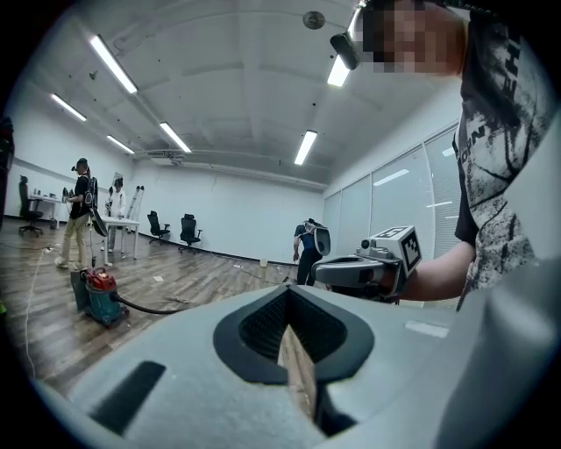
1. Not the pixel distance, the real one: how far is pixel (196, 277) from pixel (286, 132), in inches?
156.5 in
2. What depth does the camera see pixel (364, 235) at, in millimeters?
2190 mm
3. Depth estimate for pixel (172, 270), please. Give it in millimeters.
2007 mm
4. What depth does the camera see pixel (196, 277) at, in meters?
2.072 m
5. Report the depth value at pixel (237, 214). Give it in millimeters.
4125 mm
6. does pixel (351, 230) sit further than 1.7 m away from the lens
yes
